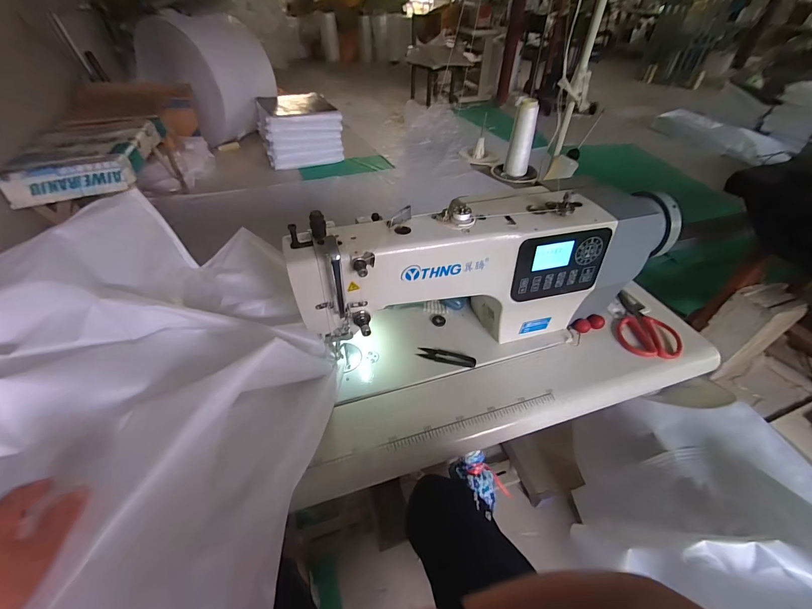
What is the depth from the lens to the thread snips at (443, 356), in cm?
58.7
